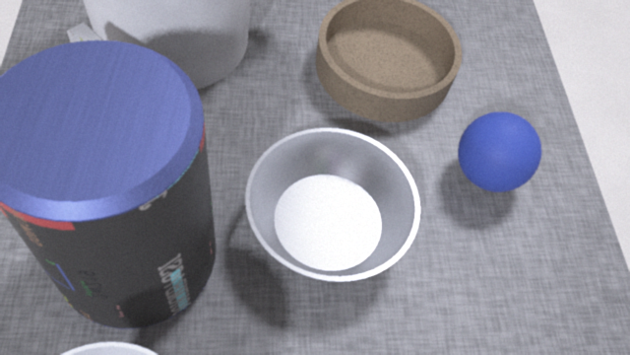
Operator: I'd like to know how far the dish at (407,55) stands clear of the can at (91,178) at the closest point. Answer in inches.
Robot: 4.2
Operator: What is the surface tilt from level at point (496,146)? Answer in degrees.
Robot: 37
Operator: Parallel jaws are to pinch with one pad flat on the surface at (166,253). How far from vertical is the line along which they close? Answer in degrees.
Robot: 90
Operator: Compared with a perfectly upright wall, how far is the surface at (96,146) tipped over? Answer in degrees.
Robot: 90
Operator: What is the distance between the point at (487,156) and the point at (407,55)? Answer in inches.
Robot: 4.1
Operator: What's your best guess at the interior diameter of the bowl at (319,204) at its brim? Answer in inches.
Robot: 3.1
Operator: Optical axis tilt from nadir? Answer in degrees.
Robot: 33
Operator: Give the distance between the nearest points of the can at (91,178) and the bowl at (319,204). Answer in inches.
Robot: 0.6
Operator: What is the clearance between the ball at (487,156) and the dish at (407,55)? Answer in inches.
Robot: 1.1
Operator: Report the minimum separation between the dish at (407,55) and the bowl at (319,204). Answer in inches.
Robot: 1.3
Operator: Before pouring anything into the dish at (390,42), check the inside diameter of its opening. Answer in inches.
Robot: 3.1
